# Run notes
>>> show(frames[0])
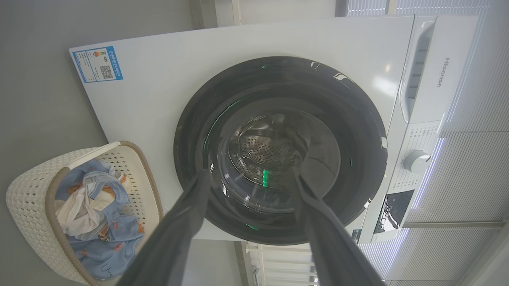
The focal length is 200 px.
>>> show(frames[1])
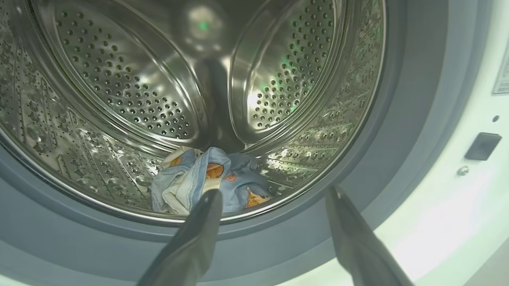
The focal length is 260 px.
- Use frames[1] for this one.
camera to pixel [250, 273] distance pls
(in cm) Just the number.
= 21.4
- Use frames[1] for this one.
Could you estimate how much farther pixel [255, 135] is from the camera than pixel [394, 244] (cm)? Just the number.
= 26.5
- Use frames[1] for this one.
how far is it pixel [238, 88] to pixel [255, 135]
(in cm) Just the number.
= 9.0
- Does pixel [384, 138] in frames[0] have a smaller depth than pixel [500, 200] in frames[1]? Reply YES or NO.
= NO
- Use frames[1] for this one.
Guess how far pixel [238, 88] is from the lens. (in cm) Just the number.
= 45.7
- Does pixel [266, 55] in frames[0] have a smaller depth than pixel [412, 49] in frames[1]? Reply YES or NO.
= NO
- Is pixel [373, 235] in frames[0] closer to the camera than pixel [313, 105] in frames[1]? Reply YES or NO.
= NO
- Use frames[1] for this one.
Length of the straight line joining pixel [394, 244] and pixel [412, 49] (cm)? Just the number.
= 17.1
